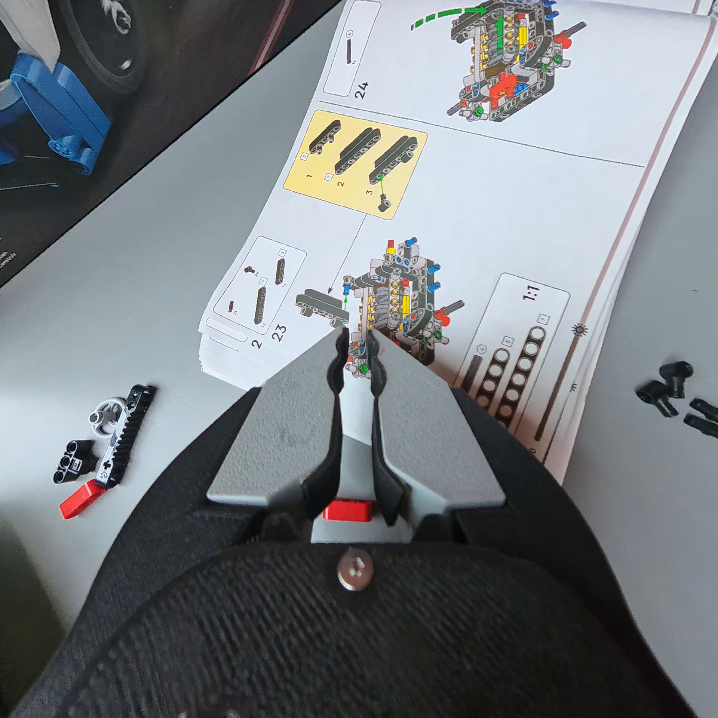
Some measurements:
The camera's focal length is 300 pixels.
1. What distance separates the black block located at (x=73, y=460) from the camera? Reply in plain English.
The black block located at (x=73, y=460) sits 0.165 m from the camera.
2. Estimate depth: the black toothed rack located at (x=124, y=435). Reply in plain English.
The black toothed rack located at (x=124, y=435) lies at roughly 0.164 m from the camera.
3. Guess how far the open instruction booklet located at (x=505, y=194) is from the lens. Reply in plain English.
The open instruction booklet located at (x=505, y=194) has a depth from the camera of 0.159 m.
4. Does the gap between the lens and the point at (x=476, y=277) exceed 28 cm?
No.
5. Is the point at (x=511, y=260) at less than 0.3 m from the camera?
Yes.
